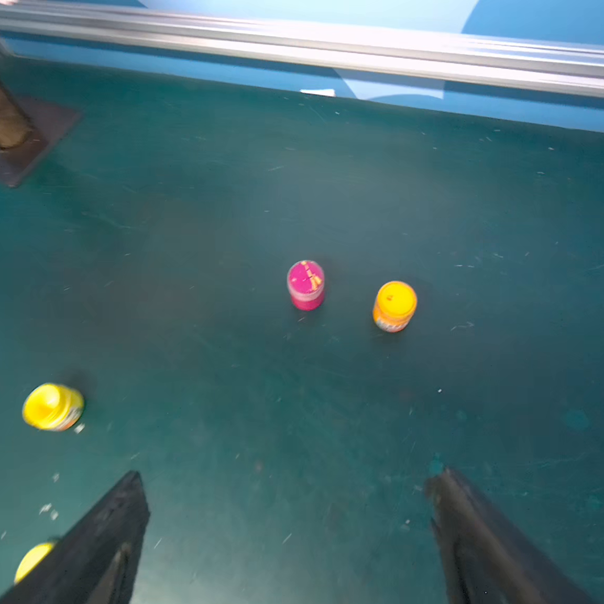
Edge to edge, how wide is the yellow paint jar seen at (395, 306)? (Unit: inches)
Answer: It's about 1.3 in across.
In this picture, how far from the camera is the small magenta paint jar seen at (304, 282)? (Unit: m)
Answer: The camera is 0.327 m from the small magenta paint jar seen at (304, 282).
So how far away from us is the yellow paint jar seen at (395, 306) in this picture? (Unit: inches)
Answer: 12.2 in from the camera.
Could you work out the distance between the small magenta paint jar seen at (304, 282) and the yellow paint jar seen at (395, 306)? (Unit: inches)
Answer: Just about 3.3 in.
